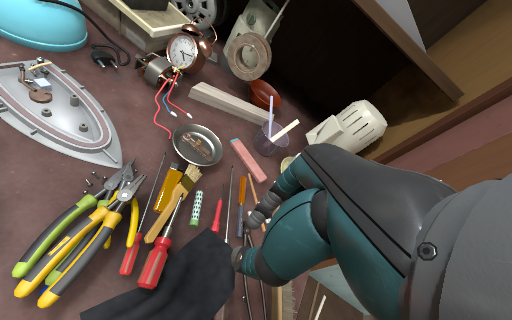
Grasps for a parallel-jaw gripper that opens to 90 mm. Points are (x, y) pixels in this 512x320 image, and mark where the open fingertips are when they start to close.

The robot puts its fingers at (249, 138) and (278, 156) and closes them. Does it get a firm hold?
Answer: Yes

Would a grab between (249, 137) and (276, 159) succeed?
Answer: Yes

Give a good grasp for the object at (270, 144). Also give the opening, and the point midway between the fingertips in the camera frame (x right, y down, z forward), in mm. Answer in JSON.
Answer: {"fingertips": [[250, 129], [274, 160]], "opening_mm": 89, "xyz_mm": [14, -33, 462]}

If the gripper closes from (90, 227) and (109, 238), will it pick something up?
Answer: No

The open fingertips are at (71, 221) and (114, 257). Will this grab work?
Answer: Yes

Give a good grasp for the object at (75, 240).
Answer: [[76, 217], [123, 247]]

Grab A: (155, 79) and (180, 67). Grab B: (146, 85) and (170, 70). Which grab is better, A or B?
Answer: B

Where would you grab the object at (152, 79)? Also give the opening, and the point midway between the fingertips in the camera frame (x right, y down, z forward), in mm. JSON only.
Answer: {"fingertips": [[130, 68], [180, 89]], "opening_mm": 90, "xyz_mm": [-190, -154, 400]}

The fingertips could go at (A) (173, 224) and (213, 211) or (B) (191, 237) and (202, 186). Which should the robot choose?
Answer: B

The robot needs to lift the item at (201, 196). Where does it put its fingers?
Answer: [[189, 236], [199, 185]]

